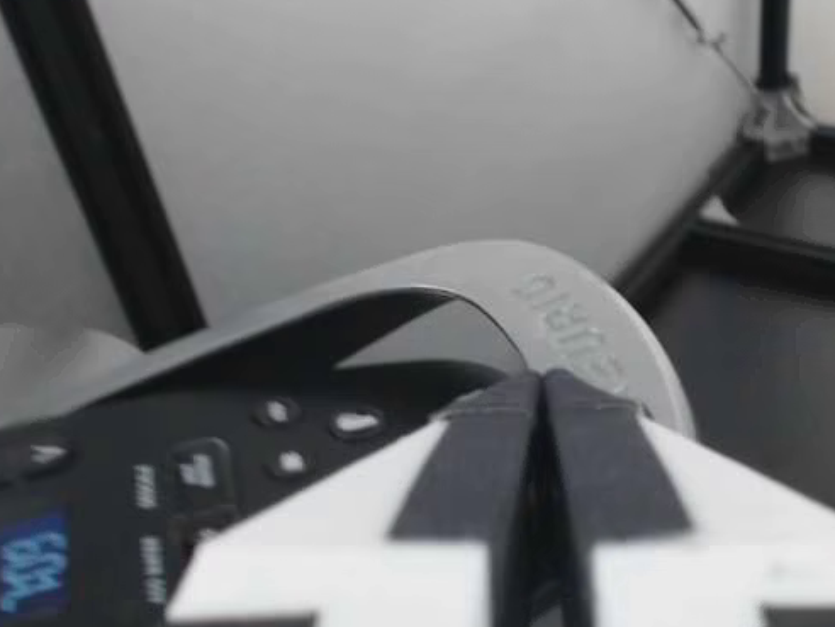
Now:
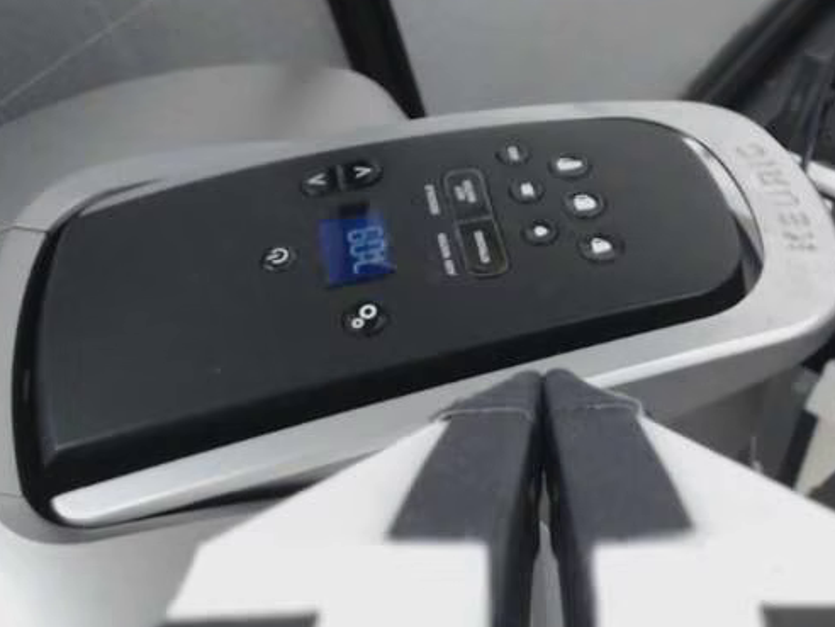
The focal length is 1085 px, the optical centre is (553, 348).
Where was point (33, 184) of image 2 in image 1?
out of view
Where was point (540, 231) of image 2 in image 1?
hidden
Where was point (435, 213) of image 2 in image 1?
[146, 506]
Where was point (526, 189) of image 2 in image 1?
[292, 461]
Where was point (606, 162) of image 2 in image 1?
[410, 422]
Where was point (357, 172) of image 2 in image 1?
[36, 454]
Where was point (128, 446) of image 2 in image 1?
out of view
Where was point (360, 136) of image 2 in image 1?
[57, 399]
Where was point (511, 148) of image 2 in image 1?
[275, 406]
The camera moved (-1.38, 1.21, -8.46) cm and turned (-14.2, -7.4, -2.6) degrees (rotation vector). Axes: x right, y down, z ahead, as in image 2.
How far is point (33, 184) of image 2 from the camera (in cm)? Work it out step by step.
Match in image 1: out of view, so can't triangulate
Depth by eye: about 30.8 cm
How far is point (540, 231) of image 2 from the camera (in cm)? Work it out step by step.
Match in image 1: hidden, so can't triangulate
Depth by eye: about 26.6 cm
